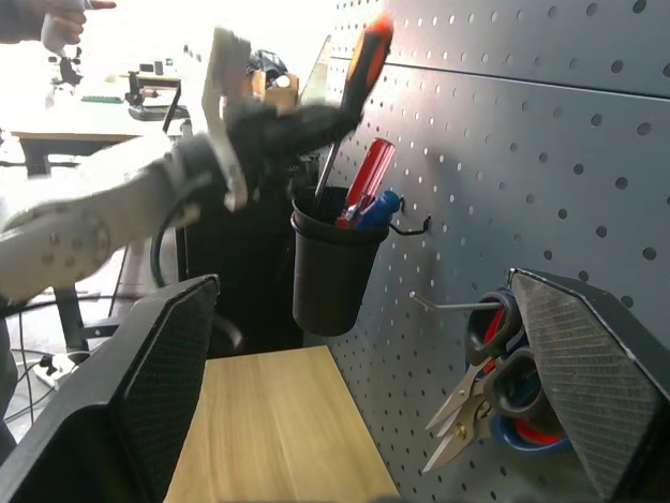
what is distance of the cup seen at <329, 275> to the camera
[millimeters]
Around 355 millimeters.
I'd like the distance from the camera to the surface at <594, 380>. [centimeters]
Around 8 centimeters.
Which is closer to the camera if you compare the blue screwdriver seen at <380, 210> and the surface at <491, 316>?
The surface at <491, 316>.
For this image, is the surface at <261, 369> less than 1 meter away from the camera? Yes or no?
Yes.
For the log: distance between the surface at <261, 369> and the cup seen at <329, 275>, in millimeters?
Around 266 millimeters.
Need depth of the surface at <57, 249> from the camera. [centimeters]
Around 25 centimeters.
